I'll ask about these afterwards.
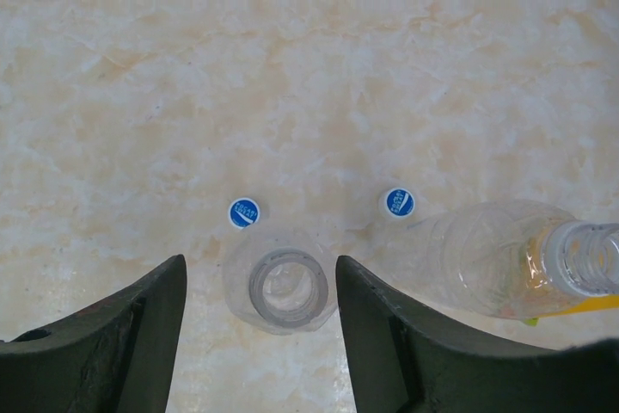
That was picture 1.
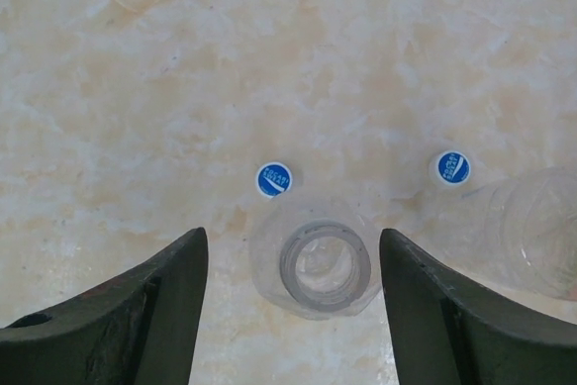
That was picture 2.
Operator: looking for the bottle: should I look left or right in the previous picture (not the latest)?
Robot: Right
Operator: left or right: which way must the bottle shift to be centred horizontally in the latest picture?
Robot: Left
